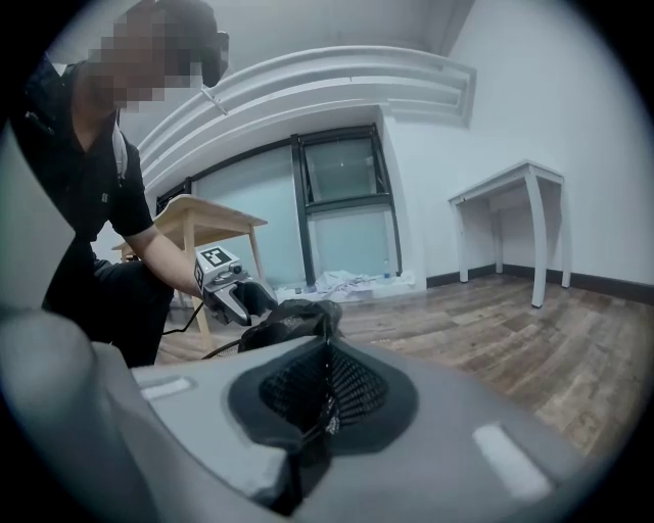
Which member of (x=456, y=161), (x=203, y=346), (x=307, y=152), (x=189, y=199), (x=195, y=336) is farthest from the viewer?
(x=307, y=152)

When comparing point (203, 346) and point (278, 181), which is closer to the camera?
point (203, 346)

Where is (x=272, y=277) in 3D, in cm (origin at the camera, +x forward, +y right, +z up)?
(173.2, -65.2, -18.3)

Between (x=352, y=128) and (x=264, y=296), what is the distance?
2018 mm

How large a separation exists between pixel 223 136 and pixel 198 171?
0.770 m

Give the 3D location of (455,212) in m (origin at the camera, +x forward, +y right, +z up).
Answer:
(1.120, 1.138, 0.438)

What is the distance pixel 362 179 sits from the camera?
5.532 ft

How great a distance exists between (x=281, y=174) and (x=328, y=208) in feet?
2.448

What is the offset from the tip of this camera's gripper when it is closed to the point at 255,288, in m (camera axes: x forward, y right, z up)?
(0.206, -0.149, -0.005)

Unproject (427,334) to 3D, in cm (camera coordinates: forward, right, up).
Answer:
(59.0, 45.0, -33.0)

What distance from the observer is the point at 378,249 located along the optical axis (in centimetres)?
157.1

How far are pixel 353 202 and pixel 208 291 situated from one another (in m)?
1.510

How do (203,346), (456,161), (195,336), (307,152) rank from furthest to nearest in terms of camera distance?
(307,152)
(456,161)
(195,336)
(203,346)

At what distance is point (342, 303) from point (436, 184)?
136.8cm

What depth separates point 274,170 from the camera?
5.406 feet

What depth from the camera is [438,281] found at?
3.926ft

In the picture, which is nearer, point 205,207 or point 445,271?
point 205,207

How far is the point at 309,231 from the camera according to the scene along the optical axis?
5.280 ft

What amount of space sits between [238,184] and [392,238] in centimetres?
200.2

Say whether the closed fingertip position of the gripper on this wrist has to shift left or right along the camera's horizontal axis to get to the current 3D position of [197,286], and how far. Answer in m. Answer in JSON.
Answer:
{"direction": "left", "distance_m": 0.280}

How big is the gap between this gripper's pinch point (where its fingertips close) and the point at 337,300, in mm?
1190

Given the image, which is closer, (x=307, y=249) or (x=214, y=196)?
(x=307, y=249)

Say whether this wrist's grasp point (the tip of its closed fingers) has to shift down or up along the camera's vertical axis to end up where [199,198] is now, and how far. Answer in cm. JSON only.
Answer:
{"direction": "up", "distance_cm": 35.2}

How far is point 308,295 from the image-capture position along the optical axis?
51.98 inches

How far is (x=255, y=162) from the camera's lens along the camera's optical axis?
166.8 cm

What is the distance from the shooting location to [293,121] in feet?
4.208

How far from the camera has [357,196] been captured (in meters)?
1.497
